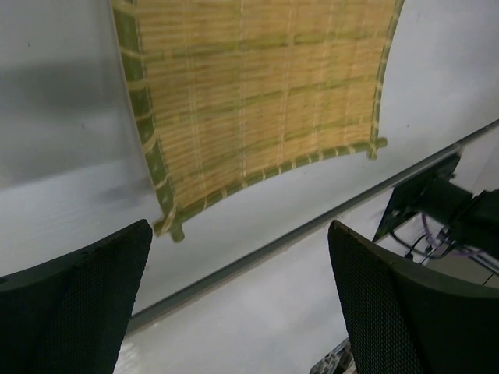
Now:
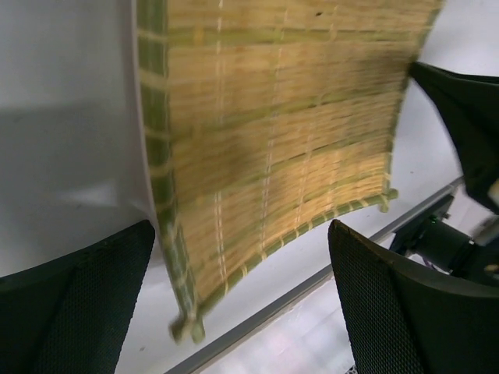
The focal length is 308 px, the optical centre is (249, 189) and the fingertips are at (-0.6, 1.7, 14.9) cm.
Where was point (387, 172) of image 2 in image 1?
[375, 120]
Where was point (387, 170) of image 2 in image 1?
[375, 118]
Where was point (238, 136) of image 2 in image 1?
[209, 66]
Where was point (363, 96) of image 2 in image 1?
[342, 39]
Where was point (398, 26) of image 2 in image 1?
out of view
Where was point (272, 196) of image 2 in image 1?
[249, 129]
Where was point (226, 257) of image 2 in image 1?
[206, 177]
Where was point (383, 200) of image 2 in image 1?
[371, 148]
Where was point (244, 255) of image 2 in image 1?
[224, 179]
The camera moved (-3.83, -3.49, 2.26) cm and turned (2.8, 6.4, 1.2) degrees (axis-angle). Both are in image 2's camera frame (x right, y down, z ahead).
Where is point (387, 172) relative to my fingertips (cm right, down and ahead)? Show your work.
In image 1: (375, 120)
Lens distortion: small
Without the rotation = (375, 120) rotated by (-2.8, -6.4, -1.2) degrees = (334, 136)
Disparity in x = 334 - 387 = -53 px
Pixels from centre = 334 - 249 = 85 px
Depth = (focal length * move right - pixels from centre * move ahead) / disparity = (308 * (-3.83) - 85 * 2.26) / (-53) = (-1179.64 - 192.1) / (-53) = -1371.74 / (-53) = 25.9 cm
Right of the camera ~ 11.7 cm
Down from the camera ~ -1.5 cm
Offset = (right, down, depth) - fingertips = (11.7, -1.5, 25.9) - (-0.6, 1.7, 14.9) = (12.3, -3.2, 11.0) cm
Between the fingers? no
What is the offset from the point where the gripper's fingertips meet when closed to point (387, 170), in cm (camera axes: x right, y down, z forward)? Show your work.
In image 1: (375, 118)
Lens distortion: small
Without the rotation = (375, 118) rotated by (-2.8, -6.4, -1.2) degrees = (334, 134)
Disparity in x = 334 - 387 = -53 px
Pixels from centre = 334 - 249 = 85 px
Depth = (focal length * move right - pixels from centre * move ahead) / disparity = (308 * (-3.83) - 85 * 2.26) / (-53) = (-1179.64 - 192.1) / (-53) = -1371.74 / (-53) = 25.9 cm
Right of the camera = (x - centre x) * depth / focal length = (387 - 249) * 25.9 / 308 = 11.6 cm
Down from the camera = (y - centre y) * depth / focal length = (170 - 189) * 25.9 / 308 = -1.6 cm
Offset = (right, down, depth) - fingertips = (11.6, -1.6, 25.9) - (-0.6, 1.7, 14.9) = (12.2, -3.3, 11.0) cm
Between the fingers? no
